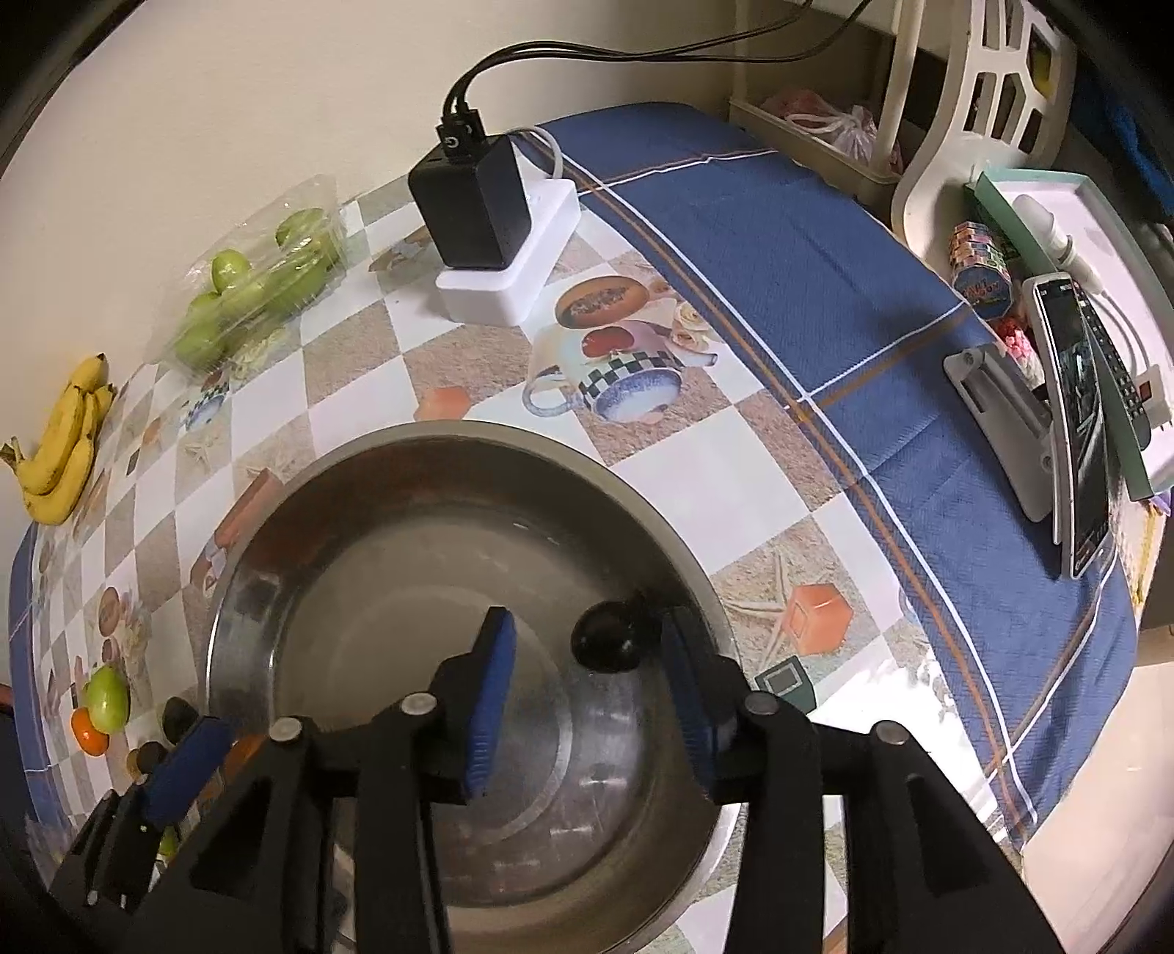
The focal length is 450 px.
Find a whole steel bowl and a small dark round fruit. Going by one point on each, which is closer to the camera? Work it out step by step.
Whole steel bowl: at (373, 574), depth ≈ 18.6 cm
Small dark round fruit: at (609, 641), depth ≈ 15.0 cm
Compare the depths: 15.0 < 18.6
Answer: small dark round fruit
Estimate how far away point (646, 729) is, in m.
0.154
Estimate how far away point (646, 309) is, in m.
0.226
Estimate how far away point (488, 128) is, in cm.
32.1
